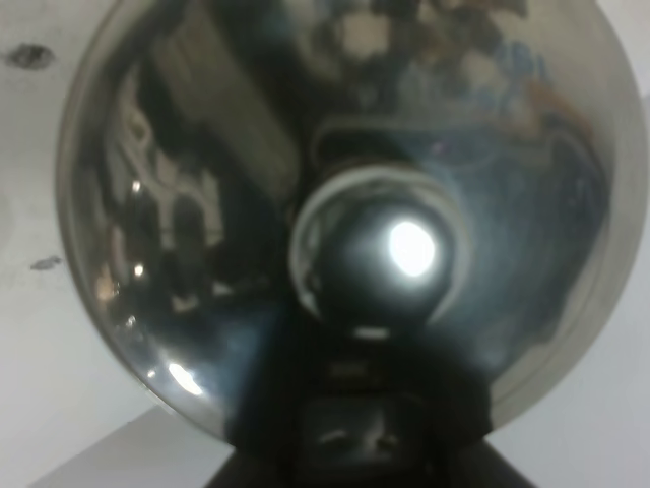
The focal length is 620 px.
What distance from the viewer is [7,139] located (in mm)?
192

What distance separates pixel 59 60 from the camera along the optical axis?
0.583ft

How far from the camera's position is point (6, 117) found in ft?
0.613

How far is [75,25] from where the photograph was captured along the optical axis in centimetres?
17.2

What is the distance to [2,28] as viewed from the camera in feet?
0.546

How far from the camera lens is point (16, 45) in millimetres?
171

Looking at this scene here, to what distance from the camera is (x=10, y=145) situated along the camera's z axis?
19.4 centimetres

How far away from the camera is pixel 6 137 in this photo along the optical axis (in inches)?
7.55

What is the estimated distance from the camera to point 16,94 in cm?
18.2
